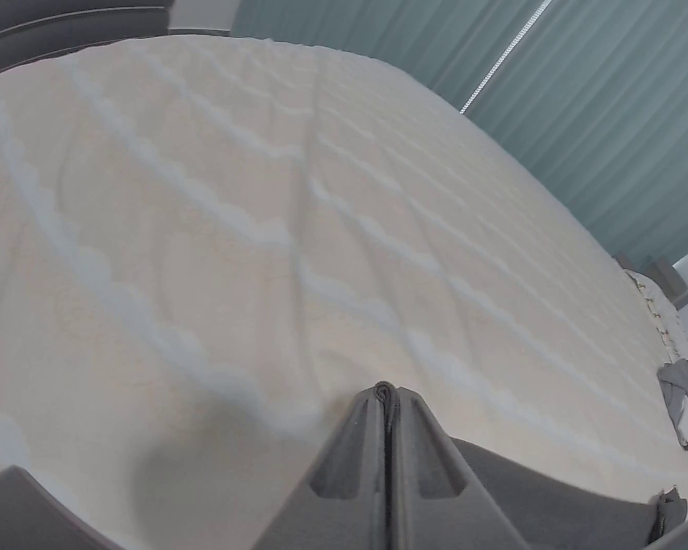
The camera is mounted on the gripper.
Tell me the distance from the viewpoint to the spot at (597, 133). I need it in centimeters. Digits only. Answer: 87.2
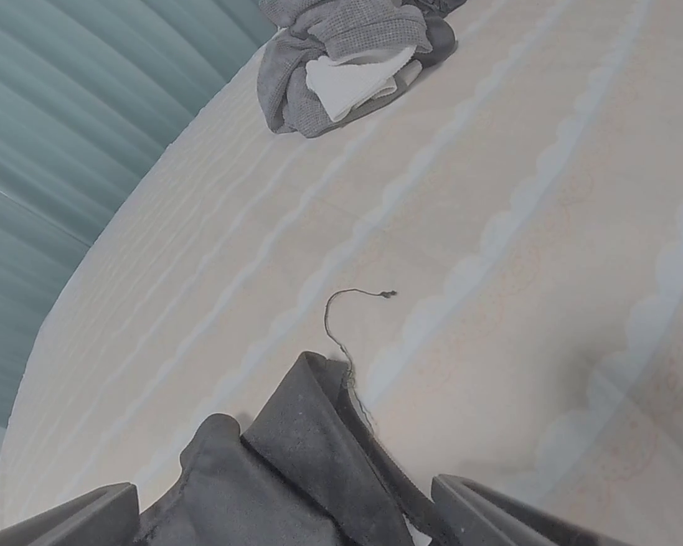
Tell me the distance from the viewpoint to the spot at (247, 540). I need it in centimeters. Digits only. Answer: 10.9
